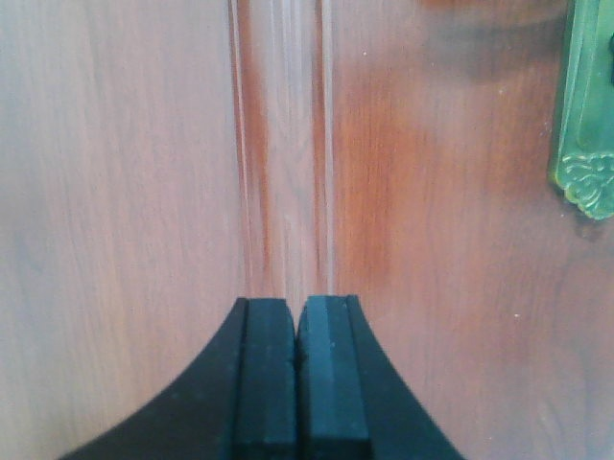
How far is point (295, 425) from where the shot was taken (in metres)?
0.07

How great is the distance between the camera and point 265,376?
0.255ft

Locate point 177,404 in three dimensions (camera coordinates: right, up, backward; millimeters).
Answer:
(-17, -28, -68)

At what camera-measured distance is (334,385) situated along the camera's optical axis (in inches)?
2.92

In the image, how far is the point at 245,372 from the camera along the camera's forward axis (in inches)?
3.10

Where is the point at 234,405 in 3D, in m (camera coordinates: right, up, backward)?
(-0.009, -0.029, -0.070)

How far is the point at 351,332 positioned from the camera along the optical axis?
9.0 centimetres

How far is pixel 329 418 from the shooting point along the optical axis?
0.07 meters

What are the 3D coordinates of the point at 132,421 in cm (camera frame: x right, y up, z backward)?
(-2.2, -2.9, -6.6)

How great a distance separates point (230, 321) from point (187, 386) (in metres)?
0.02

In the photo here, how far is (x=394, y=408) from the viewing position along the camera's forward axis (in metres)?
0.07

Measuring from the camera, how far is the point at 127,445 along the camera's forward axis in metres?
0.06

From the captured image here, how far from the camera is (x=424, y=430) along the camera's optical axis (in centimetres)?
6.6
